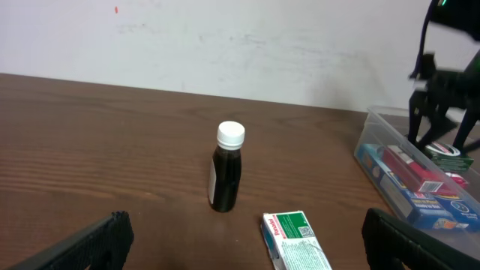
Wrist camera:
(1) Would shoving the container at (442, 214) leftward bring it closer to the middle of the picture?
Options: yes | no
Solution: yes
(2) To find the container at (442, 214) in a copy of this photo rotated 180 degrees, should you look on the left or right?
Options: left | right
Solution: left
